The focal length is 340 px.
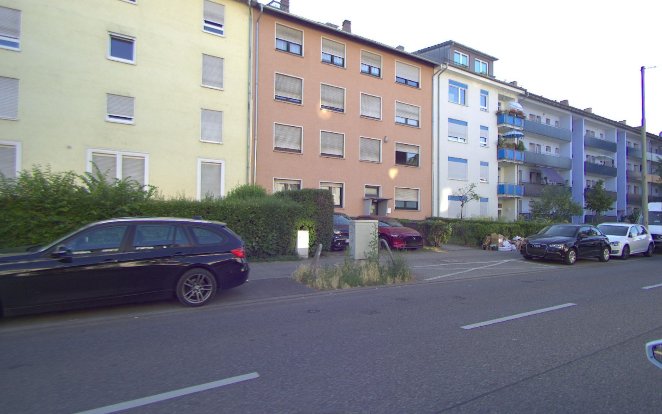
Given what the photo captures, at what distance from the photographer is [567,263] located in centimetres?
1169

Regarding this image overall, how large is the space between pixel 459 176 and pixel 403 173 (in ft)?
18.3

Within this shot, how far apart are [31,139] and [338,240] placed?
13.1 m

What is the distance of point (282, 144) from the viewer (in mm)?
19431

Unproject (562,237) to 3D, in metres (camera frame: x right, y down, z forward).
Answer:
(8.16, 0.97, 12.10)

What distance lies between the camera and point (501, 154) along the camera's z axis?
28.4m

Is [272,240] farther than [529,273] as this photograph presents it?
Yes

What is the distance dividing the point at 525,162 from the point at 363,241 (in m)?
30.5

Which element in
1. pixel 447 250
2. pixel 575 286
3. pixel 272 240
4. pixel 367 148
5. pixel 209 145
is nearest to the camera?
pixel 575 286

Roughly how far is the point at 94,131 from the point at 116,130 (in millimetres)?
819

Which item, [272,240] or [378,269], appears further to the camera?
[272,240]

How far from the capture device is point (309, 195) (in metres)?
11.6

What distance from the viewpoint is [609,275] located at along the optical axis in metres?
8.93

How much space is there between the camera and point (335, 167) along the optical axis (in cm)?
2091

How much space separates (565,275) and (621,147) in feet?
147

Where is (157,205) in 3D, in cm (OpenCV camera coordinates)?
(-489, -10, 943)

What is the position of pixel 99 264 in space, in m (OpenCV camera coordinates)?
(-3.42, 0.77, 4.97)

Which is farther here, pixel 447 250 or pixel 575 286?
pixel 447 250

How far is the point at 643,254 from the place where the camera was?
48.9 ft

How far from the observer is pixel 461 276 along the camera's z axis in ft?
27.8

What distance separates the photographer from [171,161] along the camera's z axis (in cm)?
1632

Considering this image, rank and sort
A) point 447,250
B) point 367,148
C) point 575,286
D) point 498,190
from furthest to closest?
point 498,190 > point 367,148 > point 447,250 > point 575,286

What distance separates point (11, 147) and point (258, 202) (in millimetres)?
11154
